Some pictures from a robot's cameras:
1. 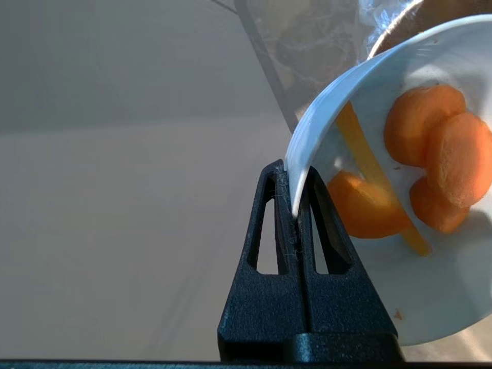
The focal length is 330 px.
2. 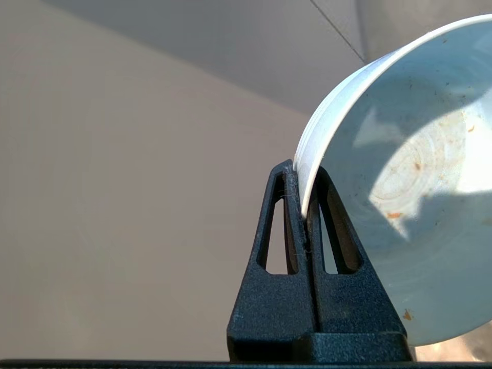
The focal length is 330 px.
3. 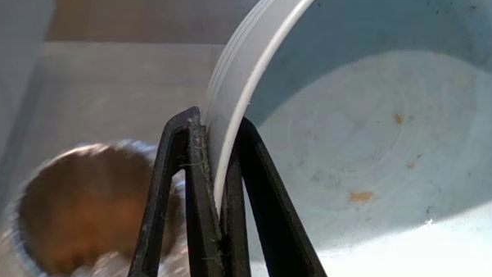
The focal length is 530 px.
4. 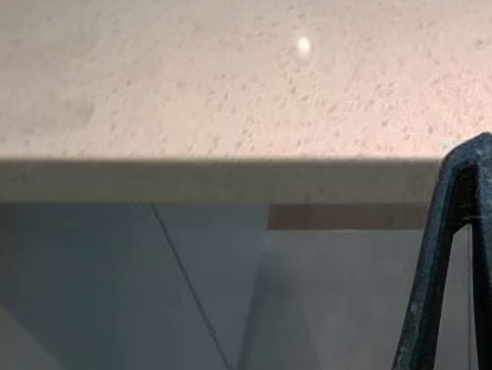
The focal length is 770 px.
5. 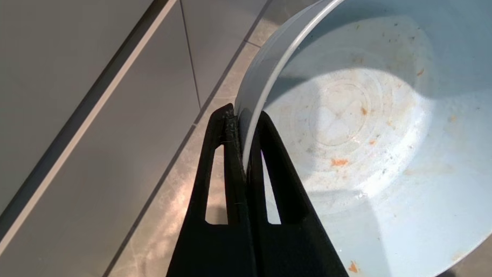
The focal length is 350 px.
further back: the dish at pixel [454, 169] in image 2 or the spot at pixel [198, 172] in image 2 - the spot at pixel [198, 172] in image 2
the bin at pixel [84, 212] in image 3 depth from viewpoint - 609 mm
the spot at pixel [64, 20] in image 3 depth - 1183 mm
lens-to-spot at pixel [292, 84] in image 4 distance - 452 mm
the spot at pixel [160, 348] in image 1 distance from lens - 216 mm
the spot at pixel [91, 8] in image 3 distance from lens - 1221 mm
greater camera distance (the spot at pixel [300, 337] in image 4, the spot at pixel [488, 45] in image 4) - the spot at pixel [300, 337] in image 4
